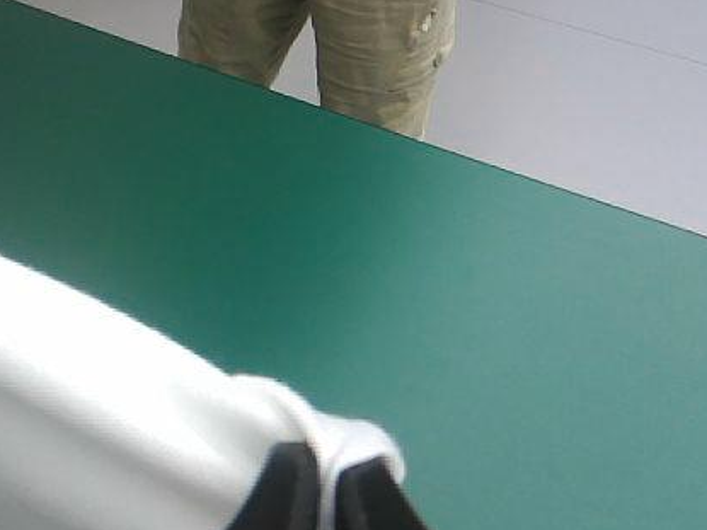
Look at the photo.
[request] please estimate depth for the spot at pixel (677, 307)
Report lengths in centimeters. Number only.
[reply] 69.6
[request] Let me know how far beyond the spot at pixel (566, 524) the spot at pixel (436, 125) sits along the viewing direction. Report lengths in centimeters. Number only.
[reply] 143.8
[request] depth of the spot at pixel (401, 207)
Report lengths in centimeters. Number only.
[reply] 75.1
